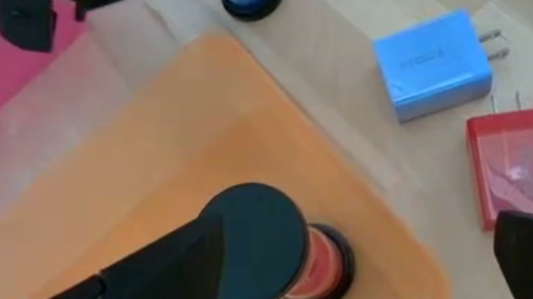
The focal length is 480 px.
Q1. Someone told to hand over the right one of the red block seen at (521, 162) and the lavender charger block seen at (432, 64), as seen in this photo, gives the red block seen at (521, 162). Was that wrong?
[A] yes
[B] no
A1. [B] no

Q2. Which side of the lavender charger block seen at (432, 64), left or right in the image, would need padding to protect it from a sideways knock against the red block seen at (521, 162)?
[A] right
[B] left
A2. [A] right

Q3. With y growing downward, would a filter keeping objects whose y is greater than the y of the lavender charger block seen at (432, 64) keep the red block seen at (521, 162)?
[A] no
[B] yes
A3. [B] yes

